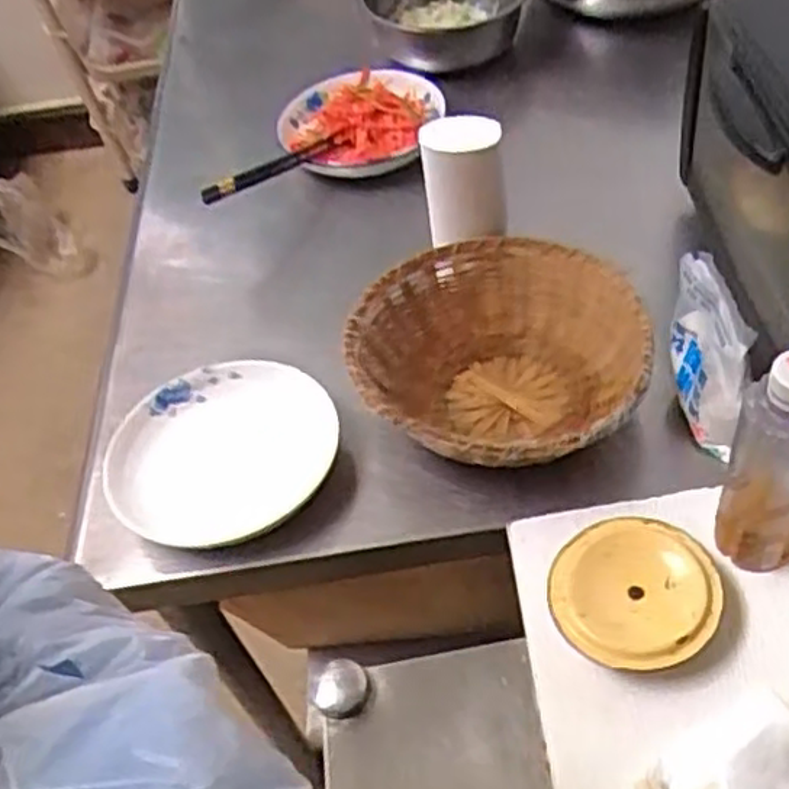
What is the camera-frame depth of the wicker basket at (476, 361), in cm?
74.9
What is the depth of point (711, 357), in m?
0.673
